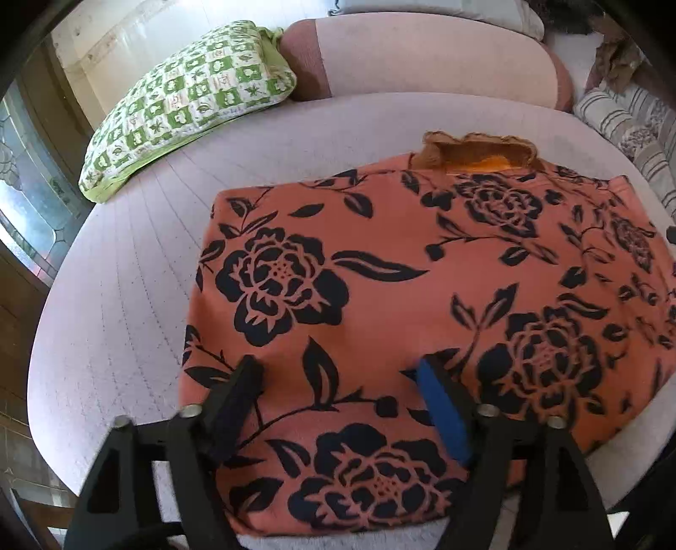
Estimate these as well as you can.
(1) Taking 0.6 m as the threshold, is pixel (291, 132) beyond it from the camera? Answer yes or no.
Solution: no
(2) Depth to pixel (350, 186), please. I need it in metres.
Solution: 0.187 m
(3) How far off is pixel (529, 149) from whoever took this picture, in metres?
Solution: 0.194 m
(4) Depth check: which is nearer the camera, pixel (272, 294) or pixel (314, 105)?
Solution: pixel (272, 294)
